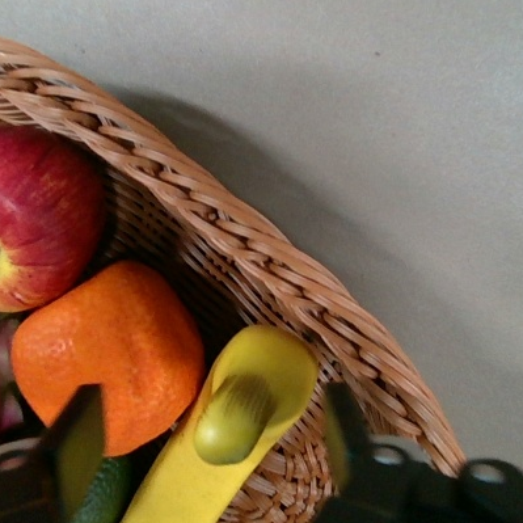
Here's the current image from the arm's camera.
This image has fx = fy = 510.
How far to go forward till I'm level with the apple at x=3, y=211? About 2.3 centimetres
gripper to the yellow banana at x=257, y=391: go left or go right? Right
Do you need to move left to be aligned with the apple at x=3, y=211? Yes
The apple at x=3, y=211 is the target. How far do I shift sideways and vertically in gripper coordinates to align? Left 7.5 centimetres and up 6.0 centimetres
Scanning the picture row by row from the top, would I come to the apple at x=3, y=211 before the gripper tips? Yes
